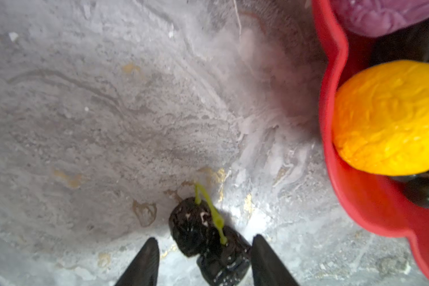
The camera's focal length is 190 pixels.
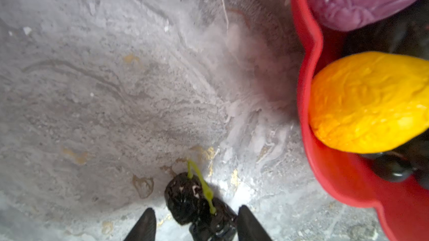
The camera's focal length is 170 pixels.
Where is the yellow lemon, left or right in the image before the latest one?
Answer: Right.
